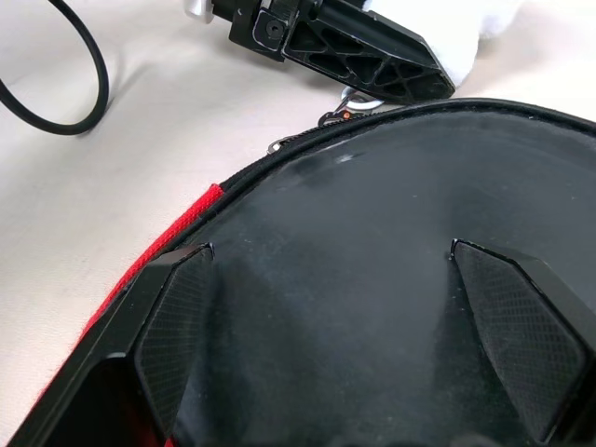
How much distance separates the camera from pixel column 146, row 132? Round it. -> Around 16 centimeters.
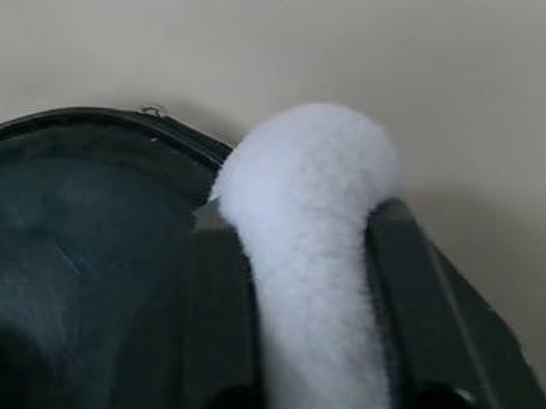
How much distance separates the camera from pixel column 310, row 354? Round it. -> Around 7 centimeters.
